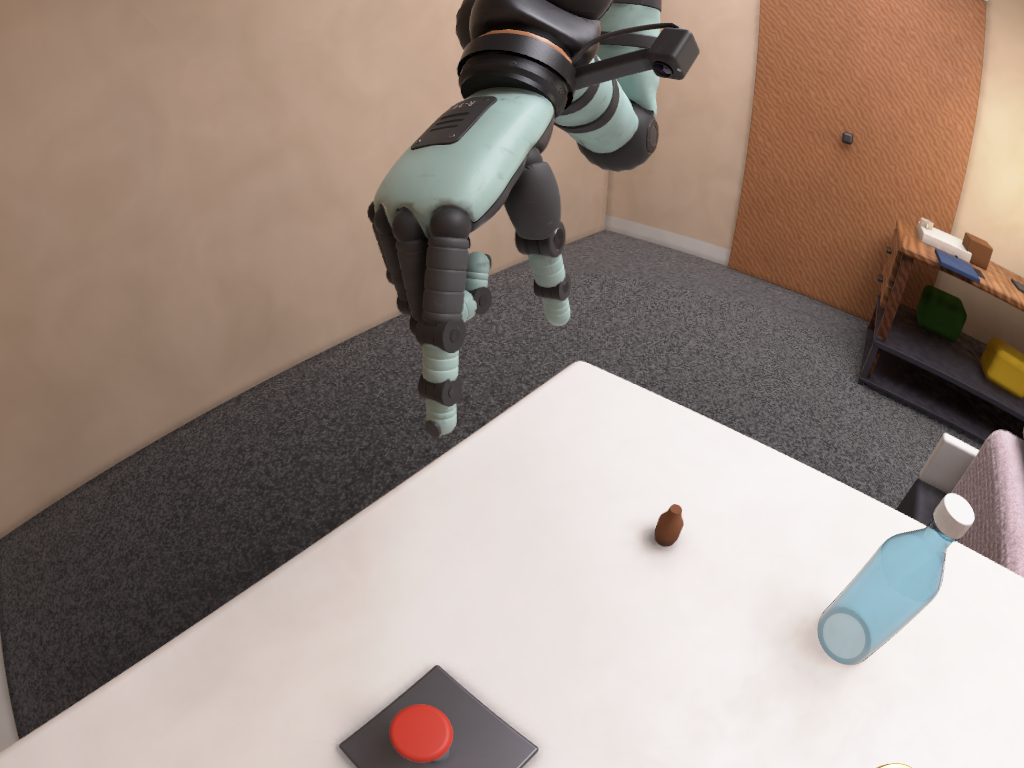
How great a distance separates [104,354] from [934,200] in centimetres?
407.3

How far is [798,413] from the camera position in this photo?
173.6 centimetres

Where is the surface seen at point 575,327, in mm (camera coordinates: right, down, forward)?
(308, -274, 2288)

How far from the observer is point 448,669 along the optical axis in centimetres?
34.6

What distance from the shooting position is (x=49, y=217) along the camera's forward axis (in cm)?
96.6

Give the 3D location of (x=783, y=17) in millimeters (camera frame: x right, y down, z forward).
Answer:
(1611, -2175, 1911)

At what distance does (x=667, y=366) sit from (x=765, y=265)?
4.851ft

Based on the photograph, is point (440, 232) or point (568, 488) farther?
point (568, 488)

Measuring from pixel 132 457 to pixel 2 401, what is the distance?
615 millimetres

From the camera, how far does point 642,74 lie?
1.384 feet

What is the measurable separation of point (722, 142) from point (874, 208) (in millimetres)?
1078

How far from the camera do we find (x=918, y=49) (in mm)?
1464

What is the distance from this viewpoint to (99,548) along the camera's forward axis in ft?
3.707

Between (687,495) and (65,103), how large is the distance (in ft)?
6.381

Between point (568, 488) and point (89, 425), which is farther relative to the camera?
point (89, 425)

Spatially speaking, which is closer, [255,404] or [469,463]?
[469,463]

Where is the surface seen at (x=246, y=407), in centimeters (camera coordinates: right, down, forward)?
(-110.5, 9.8, 177.4)

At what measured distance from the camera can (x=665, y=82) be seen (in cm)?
268.3

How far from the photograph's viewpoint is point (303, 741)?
280 mm

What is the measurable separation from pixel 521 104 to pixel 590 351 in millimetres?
1940

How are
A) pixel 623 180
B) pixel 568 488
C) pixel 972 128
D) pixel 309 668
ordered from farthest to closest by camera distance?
pixel 623 180 → pixel 972 128 → pixel 568 488 → pixel 309 668

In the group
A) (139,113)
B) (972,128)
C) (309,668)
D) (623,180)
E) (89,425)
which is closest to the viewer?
(309,668)

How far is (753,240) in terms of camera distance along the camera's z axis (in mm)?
2797
